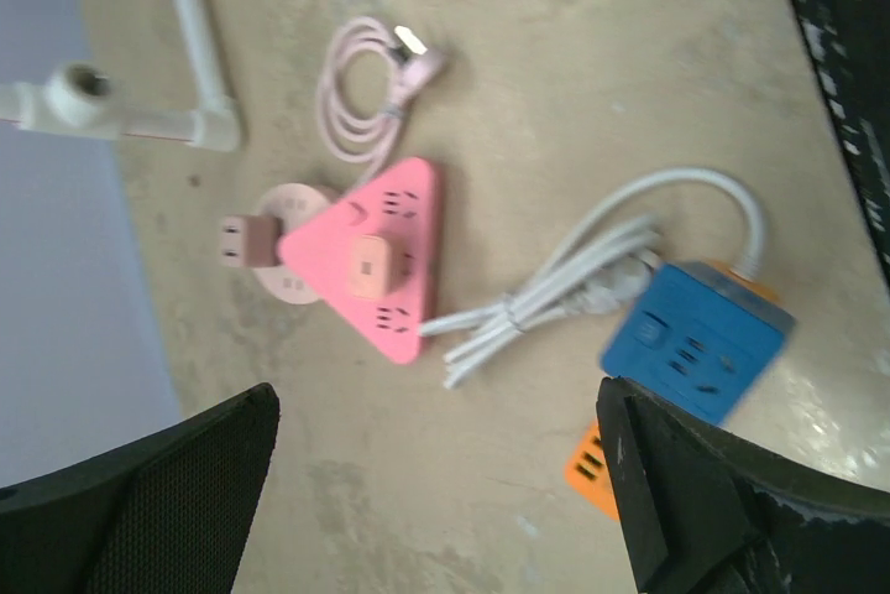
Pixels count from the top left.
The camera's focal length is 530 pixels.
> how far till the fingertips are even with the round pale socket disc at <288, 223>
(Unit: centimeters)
Around 26.2 cm to go.
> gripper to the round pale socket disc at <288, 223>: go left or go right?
Going by the photo, left.
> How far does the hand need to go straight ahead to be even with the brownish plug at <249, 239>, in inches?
About 9.0 in along the axis.
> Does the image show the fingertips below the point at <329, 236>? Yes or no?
Yes.
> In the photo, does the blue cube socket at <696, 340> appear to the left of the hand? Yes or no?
no
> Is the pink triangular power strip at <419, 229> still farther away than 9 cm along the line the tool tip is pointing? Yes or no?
yes
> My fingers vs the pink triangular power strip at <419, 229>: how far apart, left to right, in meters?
Roughly 0.030 m to the left for the pink triangular power strip at <419, 229>.
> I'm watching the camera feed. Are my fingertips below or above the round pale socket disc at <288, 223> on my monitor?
In the image, the fingertips are below the round pale socket disc at <288, 223>.
